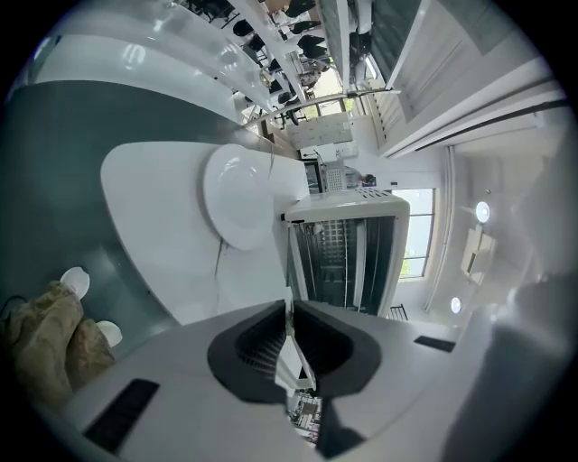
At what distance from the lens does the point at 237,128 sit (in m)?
1.27

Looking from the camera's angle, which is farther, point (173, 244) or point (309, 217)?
point (309, 217)

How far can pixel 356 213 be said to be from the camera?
24.6cm

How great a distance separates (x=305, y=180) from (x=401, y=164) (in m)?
4.92

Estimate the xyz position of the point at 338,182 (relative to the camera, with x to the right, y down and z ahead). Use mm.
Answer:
(668, -677, 1662)

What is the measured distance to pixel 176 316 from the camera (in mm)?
96

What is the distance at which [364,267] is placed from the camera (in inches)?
11.58

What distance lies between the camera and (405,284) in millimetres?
4331

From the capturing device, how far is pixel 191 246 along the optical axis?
12.1cm

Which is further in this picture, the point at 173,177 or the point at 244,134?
the point at 244,134

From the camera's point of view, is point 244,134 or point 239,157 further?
point 244,134

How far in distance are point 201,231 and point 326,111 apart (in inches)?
233.88

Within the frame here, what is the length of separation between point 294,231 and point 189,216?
220 millimetres

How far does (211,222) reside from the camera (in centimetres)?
14.6

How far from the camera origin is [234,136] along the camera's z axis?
120.9 centimetres

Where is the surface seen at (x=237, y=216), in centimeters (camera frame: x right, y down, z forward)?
(-6.7, -2.4, 17.6)

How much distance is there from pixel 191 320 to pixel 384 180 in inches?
204.85
